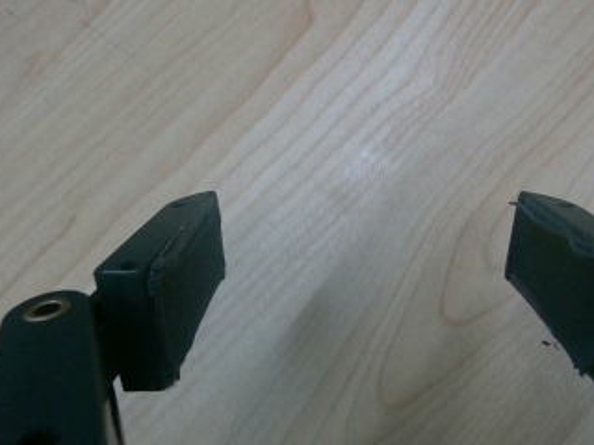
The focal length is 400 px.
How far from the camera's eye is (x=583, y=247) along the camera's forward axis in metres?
0.07

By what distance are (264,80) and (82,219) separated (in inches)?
3.55

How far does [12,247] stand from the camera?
168 millimetres

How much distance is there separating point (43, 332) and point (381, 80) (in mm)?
134

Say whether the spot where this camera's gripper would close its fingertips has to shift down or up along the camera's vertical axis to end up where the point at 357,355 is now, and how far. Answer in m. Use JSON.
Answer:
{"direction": "down", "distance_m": 0.038}

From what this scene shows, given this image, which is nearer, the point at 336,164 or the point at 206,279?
the point at 206,279

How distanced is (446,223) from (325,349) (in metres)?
0.06

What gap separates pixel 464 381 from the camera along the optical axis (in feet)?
0.36

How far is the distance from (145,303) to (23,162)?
15.0 cm

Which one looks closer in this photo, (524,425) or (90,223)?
(524,425)

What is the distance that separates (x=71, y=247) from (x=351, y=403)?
119 mm

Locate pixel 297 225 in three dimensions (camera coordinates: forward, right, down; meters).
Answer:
(0.140, 0.001, 0.001)

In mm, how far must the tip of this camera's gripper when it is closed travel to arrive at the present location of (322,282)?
30

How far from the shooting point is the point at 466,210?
4.99 inches

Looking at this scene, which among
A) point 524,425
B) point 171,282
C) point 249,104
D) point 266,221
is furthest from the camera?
point 249,104

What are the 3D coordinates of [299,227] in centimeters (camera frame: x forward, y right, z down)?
(14.0, 0.1, 0.2)

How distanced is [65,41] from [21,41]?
27 millimetres

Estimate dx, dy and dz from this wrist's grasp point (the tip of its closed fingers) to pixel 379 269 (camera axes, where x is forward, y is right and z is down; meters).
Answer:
(0.017, 0.006, 0.013)

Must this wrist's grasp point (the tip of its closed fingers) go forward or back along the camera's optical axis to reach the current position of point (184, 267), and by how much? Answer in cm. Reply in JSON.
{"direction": "back", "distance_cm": 2.8}

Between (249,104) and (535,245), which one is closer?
(535,245)

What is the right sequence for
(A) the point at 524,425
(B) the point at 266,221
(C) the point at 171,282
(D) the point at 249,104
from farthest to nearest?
(D) the point at 249,104, (B) the point at 266,221, (A) the point at 524,425, (C) the point at 171,282

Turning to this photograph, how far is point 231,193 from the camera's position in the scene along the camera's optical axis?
151 mm

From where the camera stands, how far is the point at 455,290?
11.9 cm

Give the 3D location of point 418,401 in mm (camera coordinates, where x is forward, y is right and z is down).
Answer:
(111, 35, 51)

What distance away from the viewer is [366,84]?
6.07 inches

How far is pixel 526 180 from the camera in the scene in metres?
0.12

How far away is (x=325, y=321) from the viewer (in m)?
0.13
